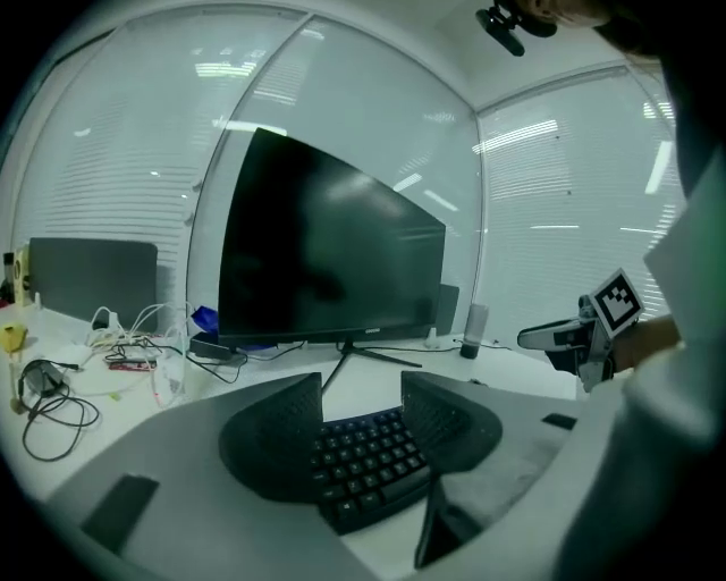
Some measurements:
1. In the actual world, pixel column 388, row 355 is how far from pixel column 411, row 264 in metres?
0.277
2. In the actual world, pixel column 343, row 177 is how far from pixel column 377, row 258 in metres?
0.180
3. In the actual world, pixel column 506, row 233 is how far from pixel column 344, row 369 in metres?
1.008
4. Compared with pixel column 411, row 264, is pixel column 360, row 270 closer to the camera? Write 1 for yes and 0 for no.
1
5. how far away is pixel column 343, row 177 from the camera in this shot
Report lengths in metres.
0.294
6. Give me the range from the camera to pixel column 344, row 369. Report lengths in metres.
0.394
